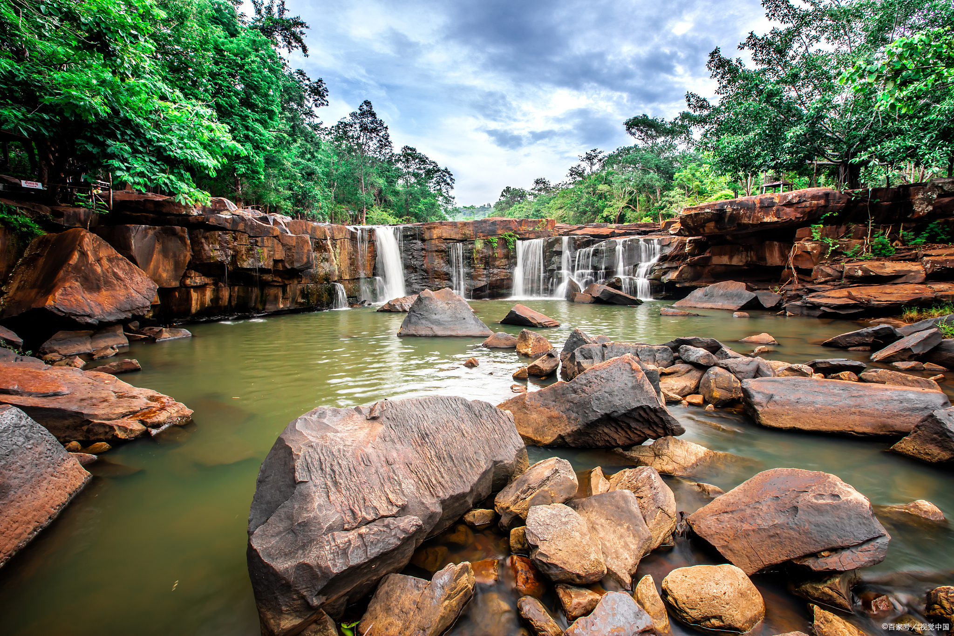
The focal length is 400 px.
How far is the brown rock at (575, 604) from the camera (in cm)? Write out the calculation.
Endpoints: (558, 597), (601, 597)
True size ≈ 21.2 cm
Size in the image = 601 - 558 = 43 px
Distance = focal length × true size / size in the image = 400 × 21.2 / 43 = 197.2 cm
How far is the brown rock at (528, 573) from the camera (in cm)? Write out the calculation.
Endpoints: (510, 556), (540, 596)
True size ≈ 27.5 cm
Size in the image = √((540 - 510)² + (596 - 556)²) = 50 px
Distance = focal length × true size / size in the image = 400 × 27.5 / 50 = 220.0 cm
